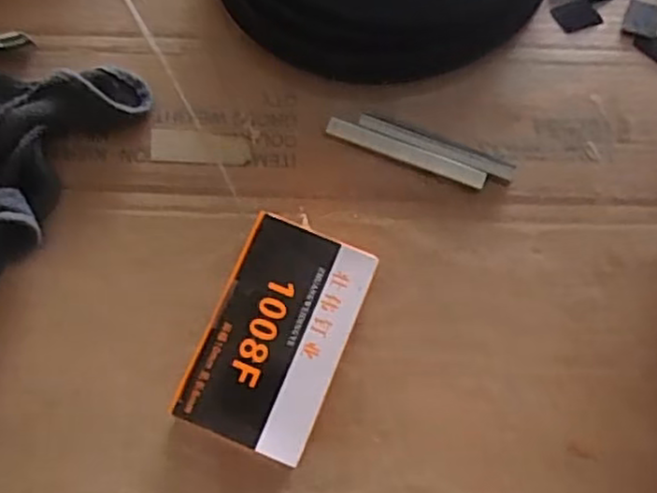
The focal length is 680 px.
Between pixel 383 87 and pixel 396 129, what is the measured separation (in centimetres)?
2.8

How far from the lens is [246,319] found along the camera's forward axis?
0.31 metres

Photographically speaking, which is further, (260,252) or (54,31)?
(54,31)

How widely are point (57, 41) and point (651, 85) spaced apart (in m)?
0.34

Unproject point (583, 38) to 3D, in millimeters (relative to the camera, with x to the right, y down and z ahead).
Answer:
(150, -122, 397)

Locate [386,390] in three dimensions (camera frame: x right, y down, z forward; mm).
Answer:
(29, 71, 336)

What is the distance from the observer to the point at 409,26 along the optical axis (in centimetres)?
36.8

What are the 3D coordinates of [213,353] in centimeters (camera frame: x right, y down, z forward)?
(-5.2, 4.8, 30.6)

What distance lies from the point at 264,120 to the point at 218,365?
0.462 ft

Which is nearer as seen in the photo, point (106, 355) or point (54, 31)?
point (106, 355)

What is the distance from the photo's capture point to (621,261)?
1.195ft

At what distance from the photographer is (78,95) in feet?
1.14

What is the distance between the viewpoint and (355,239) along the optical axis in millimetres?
358

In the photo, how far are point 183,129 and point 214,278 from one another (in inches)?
3.32

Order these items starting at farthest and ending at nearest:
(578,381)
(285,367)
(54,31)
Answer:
(54,31) → (578,381) → (285,367)

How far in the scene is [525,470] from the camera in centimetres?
32.6

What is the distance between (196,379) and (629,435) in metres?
0.21

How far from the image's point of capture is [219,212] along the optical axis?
361 millimetres

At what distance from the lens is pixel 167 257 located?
35.3 centimetres

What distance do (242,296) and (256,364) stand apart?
1.27 inches

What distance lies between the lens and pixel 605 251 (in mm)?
365

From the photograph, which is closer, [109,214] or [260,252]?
[260,252]

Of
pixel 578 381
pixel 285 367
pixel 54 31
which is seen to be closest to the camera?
pixel 285 367
